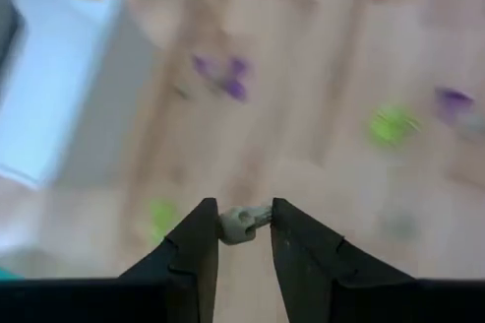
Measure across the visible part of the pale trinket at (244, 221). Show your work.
Actual span ≈ 1.2 cm
Opposite edges: (244, 207), (246, 241)
Span in the image = sqrt((246 - 244)^2 + (241 - 207)^2) = 34 px
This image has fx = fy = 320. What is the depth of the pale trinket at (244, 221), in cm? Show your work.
Distance = focal length * actual span / span in the image = 320 * 1.2 / 34 = 11.3 cm
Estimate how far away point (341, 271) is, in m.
0.061
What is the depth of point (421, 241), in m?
0.232
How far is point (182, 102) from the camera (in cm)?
32.4
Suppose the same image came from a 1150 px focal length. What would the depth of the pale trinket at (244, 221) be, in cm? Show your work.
Distance = focal length * actual span / span in the image = 1150 * 1.2 / 34 = 40.6 cm
